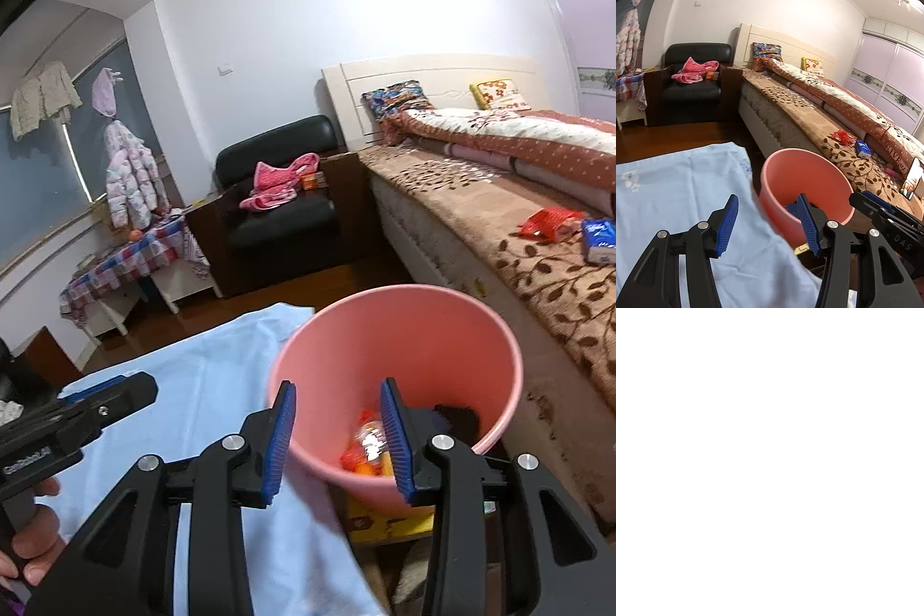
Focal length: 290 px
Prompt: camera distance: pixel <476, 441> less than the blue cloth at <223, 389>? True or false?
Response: true

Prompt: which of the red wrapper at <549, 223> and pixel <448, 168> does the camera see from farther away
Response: pixel <448, 168>

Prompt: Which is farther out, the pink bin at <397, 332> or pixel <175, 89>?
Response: pixel <175, 89>

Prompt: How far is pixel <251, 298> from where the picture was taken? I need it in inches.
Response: 60.8

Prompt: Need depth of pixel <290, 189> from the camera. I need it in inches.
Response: 59.7

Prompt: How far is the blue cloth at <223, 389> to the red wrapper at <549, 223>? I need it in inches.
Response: 19.4

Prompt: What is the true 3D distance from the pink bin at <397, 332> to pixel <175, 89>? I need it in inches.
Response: 84.3

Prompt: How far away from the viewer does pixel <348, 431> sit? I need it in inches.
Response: 13.8

